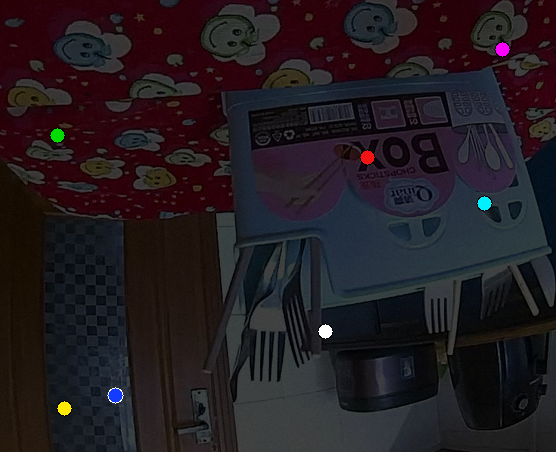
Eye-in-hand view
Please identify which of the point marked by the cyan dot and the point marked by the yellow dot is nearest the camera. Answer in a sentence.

Of the point marked by the cyan dot and the point marked by the yellow dot, the lower depth value goes to the point marked by the cyan dot.

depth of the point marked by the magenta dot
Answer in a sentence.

The camera is separated from the point marked by the magenta dot by 235 mm.

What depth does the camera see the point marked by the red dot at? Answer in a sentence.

The point marked by the red dot lies at roughly 248 mm from the camera.

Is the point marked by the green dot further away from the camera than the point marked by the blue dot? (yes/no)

no

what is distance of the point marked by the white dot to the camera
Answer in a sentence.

The camera sees the point marked by the white dot at a depth of 1427 mm.

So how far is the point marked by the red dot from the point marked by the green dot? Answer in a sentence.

Going straight from the point marked by the red dot to the point marked by the green dot covers 218 mm.

